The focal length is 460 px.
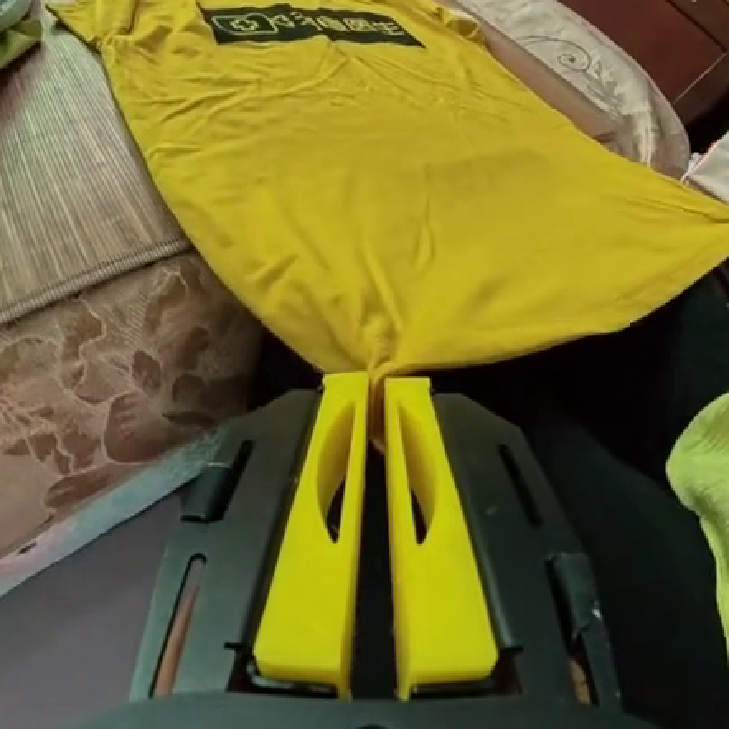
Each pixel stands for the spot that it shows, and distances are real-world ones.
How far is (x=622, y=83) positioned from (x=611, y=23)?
0.231 metres

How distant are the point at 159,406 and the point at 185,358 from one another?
5.2cm

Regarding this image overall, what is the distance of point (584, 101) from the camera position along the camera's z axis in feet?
2.913

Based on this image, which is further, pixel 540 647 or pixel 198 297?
pixel 198 297

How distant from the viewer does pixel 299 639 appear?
0.203ft

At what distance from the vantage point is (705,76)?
2.788 ft

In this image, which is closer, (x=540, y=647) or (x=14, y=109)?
(x=540, y=647)

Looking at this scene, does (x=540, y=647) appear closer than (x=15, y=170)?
Yes

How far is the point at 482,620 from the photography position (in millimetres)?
65

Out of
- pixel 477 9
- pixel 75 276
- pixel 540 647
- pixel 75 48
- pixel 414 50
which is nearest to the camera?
pixel 540 647

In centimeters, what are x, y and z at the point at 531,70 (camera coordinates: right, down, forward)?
(37.3, -67.3, 89.9)

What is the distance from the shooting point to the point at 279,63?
1.912ft

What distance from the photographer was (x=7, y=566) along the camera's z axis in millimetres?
390

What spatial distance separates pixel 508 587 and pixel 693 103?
1.347 meters

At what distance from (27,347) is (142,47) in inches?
19.20

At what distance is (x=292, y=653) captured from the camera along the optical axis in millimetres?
60

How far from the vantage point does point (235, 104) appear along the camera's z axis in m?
0.504

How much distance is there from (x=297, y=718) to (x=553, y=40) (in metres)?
1.360

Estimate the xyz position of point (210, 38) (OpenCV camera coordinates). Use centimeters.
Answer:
(-23.1, -48.6, 57.8)

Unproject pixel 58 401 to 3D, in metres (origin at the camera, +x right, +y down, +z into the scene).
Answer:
(-0.255, 0.028, 0.340)

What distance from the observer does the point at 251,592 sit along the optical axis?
0.222ft

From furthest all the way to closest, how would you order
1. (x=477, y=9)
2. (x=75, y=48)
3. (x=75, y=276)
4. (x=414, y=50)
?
(x=477, y=9), (x=414, y=50), (x=75, y=48), (x=75, y=276)

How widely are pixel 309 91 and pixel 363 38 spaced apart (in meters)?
0.262
